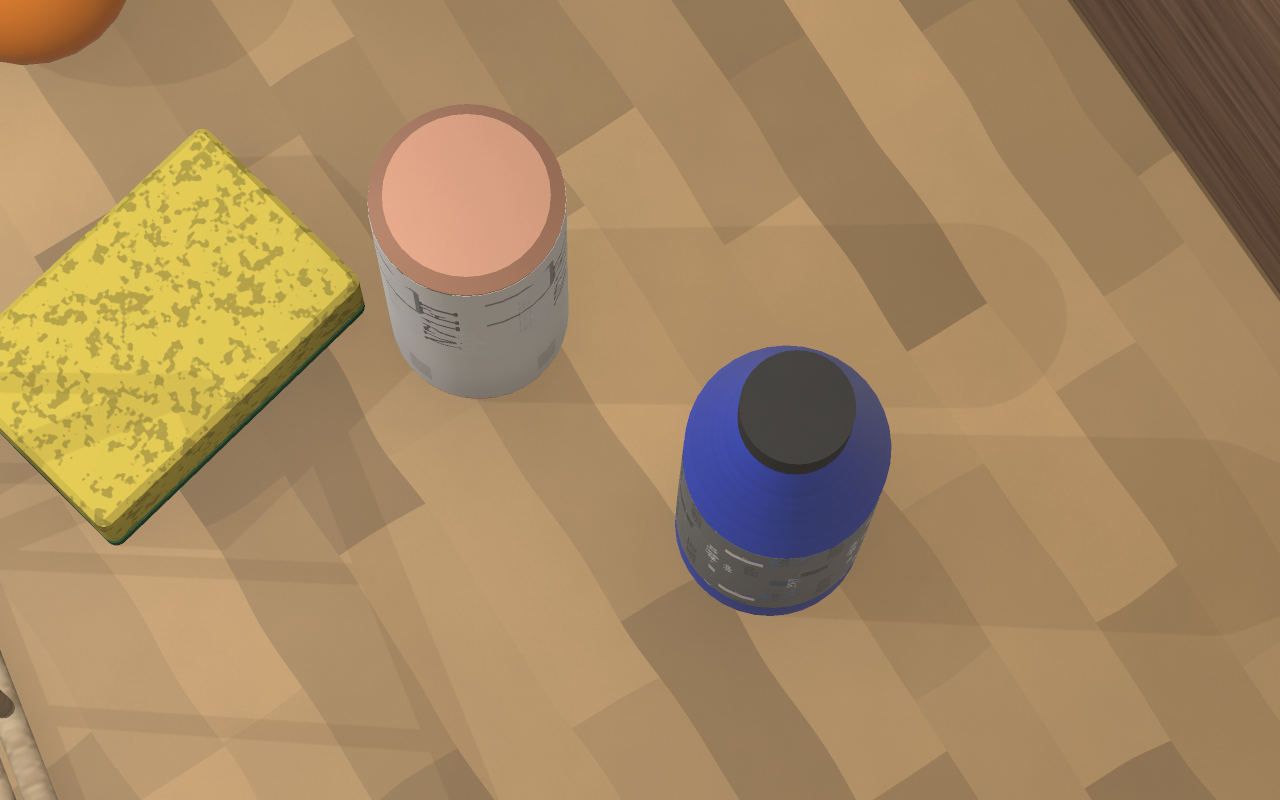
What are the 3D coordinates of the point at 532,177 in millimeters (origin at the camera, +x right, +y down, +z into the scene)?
(-29, -59, 1010)

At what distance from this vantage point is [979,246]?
114.6 cm

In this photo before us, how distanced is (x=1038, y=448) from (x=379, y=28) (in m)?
0.238

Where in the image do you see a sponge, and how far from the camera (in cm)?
[165, 334], 110.3 cm

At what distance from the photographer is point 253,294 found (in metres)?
1.106

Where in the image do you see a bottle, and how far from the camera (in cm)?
[779,478], 98.8 cm

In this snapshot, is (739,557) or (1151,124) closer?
(739,557)

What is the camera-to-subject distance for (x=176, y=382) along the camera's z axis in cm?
110.0

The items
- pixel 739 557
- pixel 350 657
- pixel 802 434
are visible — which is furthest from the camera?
pixel 350 657

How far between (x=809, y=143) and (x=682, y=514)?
0.141 metres

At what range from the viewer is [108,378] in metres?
1.100

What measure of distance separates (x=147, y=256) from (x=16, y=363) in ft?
0.161

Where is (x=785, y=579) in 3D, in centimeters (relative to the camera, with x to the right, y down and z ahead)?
(4.1, 5.0, 105.9)

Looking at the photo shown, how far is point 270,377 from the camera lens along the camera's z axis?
3.636 feet

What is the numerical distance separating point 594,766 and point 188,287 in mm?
184

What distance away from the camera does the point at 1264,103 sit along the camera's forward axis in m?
1.166

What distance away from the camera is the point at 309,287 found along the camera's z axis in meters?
1.107

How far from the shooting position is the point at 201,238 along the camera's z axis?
1.109m

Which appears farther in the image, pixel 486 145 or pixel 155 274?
pixel 155 274
